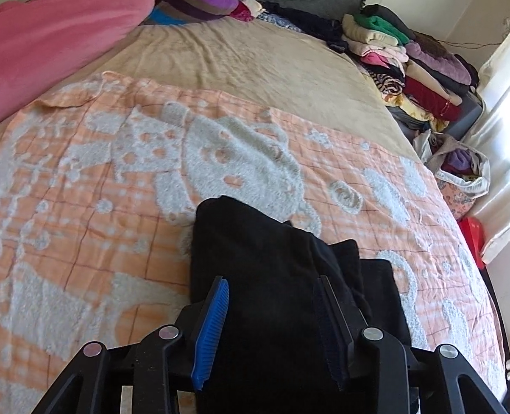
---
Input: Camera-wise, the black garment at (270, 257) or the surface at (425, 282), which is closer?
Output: Of the surface at (425, 282) and the black garment at (270, 257), the one nearer the lens is the black garment at (270, 257).
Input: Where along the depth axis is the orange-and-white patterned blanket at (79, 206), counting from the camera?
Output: The orange-and-white patterned blanket at (79, 206) lies at roughly 10.0 in from the camera.
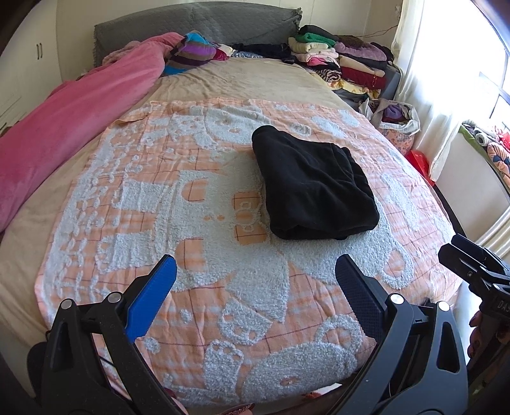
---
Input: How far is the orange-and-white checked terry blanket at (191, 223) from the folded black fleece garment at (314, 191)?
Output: In the real scene, the orange-and-white checked terry blanket at (191, 223) and the folded black fleece garment at (314, 191) are separated by 7.5 in, point to point.
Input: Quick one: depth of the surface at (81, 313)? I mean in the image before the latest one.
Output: The surface at (81, 313) has a depth from the camera of 7.5 in.
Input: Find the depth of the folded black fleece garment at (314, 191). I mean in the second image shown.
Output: From the lens, the folded black fleece garment at (314, 191) is about 10.7 in away.
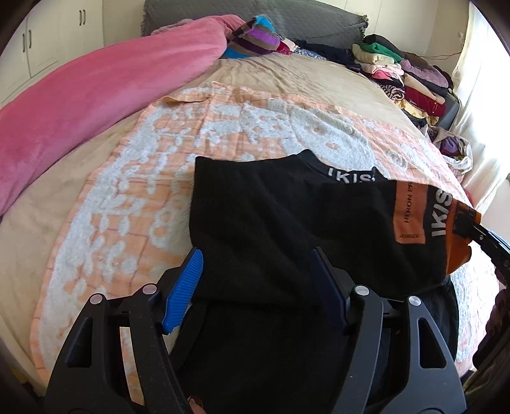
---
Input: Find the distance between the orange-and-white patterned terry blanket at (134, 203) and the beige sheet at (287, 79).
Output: The direct distance between the orange-and-white patterned terry blanket at (134, 203) and the beige sheet at (287, 79) works out to 26.2 in.
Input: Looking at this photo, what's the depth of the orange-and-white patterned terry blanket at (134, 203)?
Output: The distance between the lens and the orange-and-white patterned terry blanket at (134, 203) is 8.5 in.
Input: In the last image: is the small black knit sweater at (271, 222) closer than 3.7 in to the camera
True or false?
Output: False
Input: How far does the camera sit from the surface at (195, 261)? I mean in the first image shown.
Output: The image puts the surface at (195, 261) at a depth of 9.5 in.
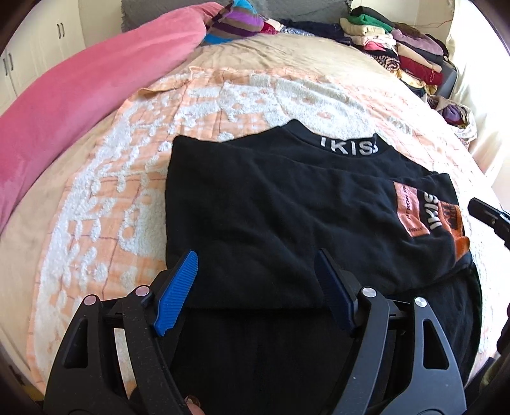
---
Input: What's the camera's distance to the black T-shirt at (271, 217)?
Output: The camera depth at the black T-shirt at (271, 217) is 5.9 in.
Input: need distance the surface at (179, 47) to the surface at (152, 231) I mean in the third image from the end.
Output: The vector from the surface at (179, 47) to the surface at (152, 231) has a length of 42.7 in.
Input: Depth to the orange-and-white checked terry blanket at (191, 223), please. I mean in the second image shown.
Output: The distance between the lens and the orange-and-white checked terry blanket at (191, 223) is 11.6 in.
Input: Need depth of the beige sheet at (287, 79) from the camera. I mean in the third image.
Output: Looking through the camera, the beige sheet at (287, 79) is about 24.2 in away.
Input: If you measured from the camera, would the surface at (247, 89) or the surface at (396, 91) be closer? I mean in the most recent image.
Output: The surface at (247, 89) and the surface at (396, 91) differ in depth, and the closer of them is the surface at (247, 89).
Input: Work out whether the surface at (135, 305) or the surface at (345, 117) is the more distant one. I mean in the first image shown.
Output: Between the surface at (345, 117) and the surface at (135, 305), the one that lies farther from the camera is the surface at (345, 117).
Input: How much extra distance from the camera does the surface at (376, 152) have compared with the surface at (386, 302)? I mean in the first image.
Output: The range offset of the surface at (376, 152) beyond the surface at (386, 302) is 12.2 in.
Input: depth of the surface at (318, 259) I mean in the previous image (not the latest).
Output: The camera depth at the surface at (318, 259) is 3.9 in.
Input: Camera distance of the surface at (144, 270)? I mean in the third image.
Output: The image puts the surface at (144, 270) at a depth of 6.7 in.
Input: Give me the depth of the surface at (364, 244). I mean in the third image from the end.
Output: Along the camera's viewing axis, the surface at (364, 244) is 11.6 in out.
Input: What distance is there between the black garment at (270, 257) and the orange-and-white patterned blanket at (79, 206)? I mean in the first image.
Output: As the crow flies, the black garment at (270, 257) to the orange-and-white patterned blanket at (79, 206) is 8.9 in.
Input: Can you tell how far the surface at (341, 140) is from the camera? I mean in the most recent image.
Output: The surface at (341, 140) appears at a camera distance of 8.8 in.
